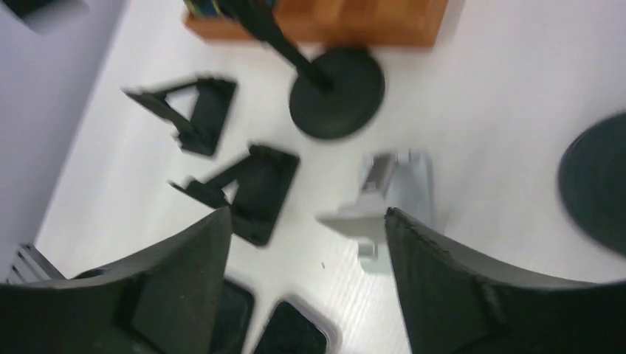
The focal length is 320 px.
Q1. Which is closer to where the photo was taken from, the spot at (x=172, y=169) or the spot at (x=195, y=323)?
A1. the spot at (x=195, y=323)

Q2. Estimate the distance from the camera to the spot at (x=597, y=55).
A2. about 24.8 centimetres

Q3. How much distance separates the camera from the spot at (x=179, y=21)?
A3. about 53.7 centimetres

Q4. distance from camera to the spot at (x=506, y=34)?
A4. about 28.3 centimetres

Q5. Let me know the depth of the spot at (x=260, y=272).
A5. about 35.8 centimetres

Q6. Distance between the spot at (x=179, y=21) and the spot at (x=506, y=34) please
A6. about 49.3 centimetres

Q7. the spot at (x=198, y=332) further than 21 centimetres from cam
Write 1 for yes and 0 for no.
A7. 0

